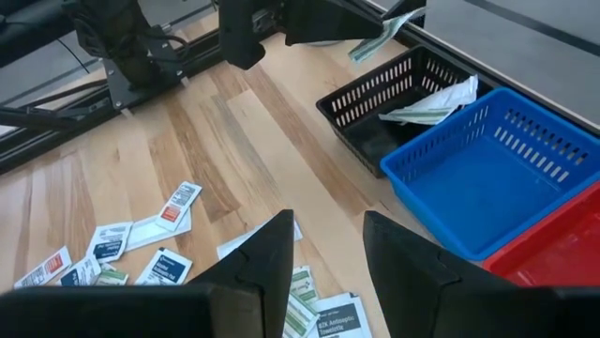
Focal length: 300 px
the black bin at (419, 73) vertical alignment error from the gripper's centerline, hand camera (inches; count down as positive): -1.4
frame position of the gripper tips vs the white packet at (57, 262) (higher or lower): higher
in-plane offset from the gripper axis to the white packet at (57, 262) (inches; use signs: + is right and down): [-11.8, 6.8]
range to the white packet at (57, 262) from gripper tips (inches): 15.7
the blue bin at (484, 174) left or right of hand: right
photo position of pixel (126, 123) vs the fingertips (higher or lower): higher
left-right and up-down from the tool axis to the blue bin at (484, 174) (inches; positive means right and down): [6.9, 2.2]
